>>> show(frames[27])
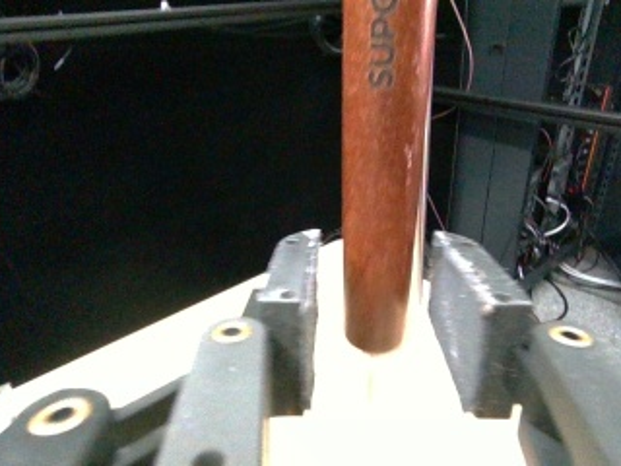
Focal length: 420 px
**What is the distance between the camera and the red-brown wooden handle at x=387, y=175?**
About 0.3 ft from the camera.

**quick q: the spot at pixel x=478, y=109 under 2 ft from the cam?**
No.

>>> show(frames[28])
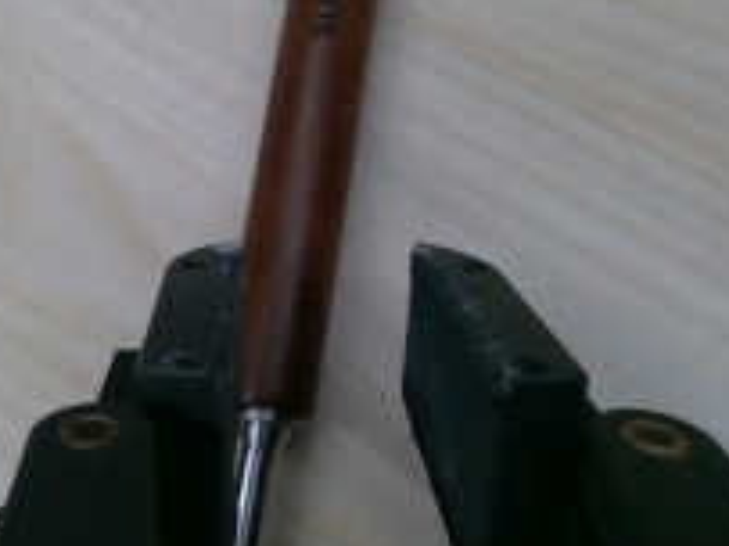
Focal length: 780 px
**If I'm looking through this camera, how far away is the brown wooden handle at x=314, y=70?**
Close to 0.5 ft.

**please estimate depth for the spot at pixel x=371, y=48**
I'd say 0.5 ft.

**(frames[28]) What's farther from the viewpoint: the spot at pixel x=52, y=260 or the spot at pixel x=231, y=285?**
The spot at pixel x=52, y=260 is further away.

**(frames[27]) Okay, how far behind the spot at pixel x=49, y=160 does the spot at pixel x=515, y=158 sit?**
By about 1.4 ft.

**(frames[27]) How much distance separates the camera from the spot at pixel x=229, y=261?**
Approximately 4.1 ft.

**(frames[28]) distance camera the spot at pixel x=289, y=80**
The spot at pixel x=289, y=80 sits about 0.5 ft away.

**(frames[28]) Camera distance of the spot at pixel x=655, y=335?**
Approximately 0.5 ft.

